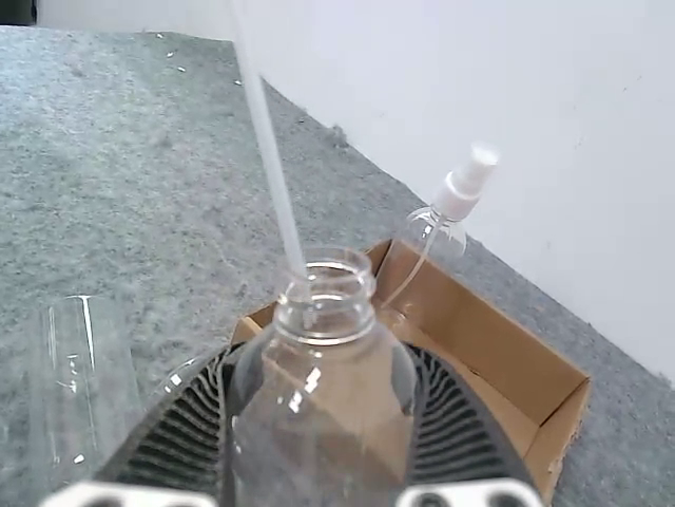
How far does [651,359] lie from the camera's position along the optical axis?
417 millimetres

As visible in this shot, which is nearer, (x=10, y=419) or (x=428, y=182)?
(x=10, y=419)

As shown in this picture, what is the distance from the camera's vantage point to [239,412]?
0.100 m

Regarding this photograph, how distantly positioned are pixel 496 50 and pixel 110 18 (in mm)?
770

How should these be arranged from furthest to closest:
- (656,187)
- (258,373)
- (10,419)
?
1. (656,187)
2. (10,419)
3. (258,373)

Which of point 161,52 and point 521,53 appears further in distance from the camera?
point 161,52

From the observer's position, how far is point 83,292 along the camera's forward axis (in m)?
0.284

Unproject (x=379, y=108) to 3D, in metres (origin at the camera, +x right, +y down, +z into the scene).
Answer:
(0.037, -0.169, 0.549)

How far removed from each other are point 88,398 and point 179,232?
149mm

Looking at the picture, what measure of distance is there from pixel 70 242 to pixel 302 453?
28.0 cm

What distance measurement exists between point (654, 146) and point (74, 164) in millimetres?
460

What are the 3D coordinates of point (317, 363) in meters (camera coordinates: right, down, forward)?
(-0.006, 0.023, 0.099)

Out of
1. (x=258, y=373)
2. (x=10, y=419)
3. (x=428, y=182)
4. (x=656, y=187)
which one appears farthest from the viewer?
(x=428, y=182)

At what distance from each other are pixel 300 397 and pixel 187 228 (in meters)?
0.289

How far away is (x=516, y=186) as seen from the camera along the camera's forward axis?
1.530 feet

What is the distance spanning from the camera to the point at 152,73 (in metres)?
0.540

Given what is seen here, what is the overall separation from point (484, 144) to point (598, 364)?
0.229 m

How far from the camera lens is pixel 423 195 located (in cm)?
54.0

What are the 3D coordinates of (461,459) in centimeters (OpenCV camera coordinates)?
(2.0, 3.6, 8.4)

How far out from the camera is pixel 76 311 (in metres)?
0.271

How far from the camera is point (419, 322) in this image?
1.168 feet

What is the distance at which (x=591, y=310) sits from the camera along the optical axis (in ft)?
1.460
